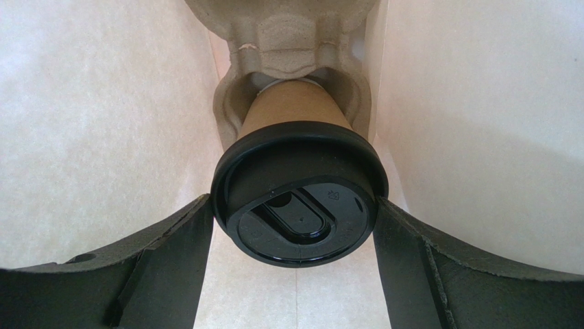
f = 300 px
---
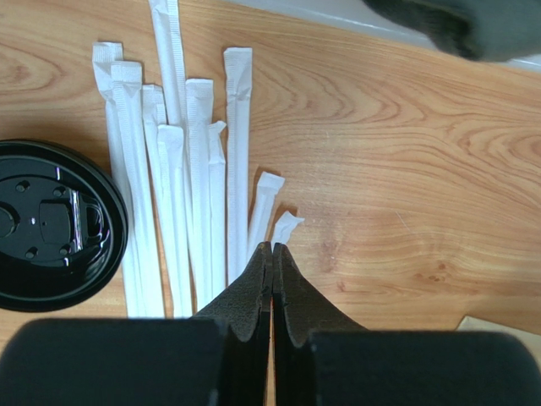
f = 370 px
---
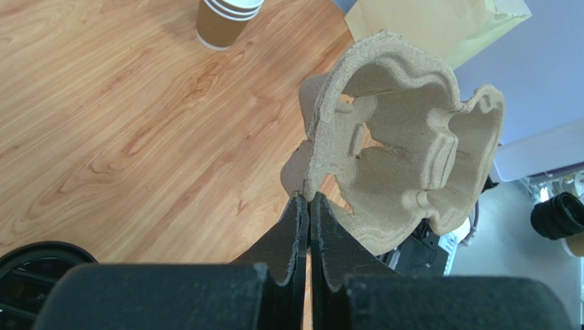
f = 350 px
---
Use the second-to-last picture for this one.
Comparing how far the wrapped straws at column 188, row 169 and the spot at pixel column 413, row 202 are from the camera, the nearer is the wrapped straws at column 188, row 169.
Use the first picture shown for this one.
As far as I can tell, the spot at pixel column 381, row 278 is 13 centimeters from the camera.
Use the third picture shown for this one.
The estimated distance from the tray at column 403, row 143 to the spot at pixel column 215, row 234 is 34 centimeters.
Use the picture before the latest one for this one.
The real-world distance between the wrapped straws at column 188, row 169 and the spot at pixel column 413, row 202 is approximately 15 centimeters.
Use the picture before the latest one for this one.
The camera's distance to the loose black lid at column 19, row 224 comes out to 19 centimeters.
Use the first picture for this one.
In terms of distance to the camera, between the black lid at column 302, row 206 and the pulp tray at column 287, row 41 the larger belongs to the pulp tray.
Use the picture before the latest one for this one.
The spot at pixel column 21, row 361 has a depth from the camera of 3 centimeters.
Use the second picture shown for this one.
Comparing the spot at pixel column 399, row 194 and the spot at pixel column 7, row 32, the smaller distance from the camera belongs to the spot at pixel column 7, row 32.
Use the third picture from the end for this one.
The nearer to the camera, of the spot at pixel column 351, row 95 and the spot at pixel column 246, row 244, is the spot at pixel column 246, row 244.
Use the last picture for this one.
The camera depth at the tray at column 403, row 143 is 19 centimeters.
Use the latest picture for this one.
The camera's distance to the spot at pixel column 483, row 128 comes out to 20 centimeters.
